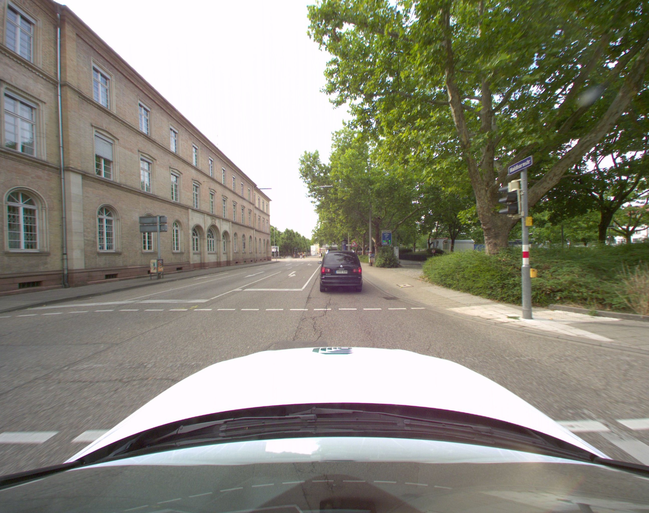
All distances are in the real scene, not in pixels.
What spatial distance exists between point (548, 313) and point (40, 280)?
1918cm

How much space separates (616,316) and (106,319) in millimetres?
11854

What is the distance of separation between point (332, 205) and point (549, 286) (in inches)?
892

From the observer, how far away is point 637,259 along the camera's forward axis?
24.7ft

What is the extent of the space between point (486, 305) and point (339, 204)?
62.5 feet

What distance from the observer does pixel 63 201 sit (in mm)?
12132

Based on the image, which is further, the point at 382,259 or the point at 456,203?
the point at 382,259

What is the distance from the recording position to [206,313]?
21.9 feet

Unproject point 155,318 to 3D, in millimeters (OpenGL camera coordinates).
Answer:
(-4453, -1600, -6226)

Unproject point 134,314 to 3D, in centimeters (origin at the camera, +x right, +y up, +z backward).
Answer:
(-537, -160, -669)

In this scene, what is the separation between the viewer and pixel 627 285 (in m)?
5.35

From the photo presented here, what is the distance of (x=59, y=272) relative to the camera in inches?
468

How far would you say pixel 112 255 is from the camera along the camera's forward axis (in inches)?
570

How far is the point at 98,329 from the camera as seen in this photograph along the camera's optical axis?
531 centimetres

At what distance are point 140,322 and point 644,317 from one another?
11.0m

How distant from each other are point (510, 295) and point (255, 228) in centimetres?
4234

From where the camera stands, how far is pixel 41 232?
1136 cm

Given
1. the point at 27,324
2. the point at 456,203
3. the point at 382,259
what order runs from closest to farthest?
the point at 27,324 → the point at 456,203 → the point at 382,259

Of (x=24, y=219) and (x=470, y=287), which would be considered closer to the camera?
(x=470, y=287)

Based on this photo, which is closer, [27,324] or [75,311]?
[27,324]

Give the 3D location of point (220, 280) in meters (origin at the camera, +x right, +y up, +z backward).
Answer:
(-6.71, -1.54, -15.03)

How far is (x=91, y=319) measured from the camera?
6.02 m

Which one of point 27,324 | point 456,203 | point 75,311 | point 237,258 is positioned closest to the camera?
point 27,324
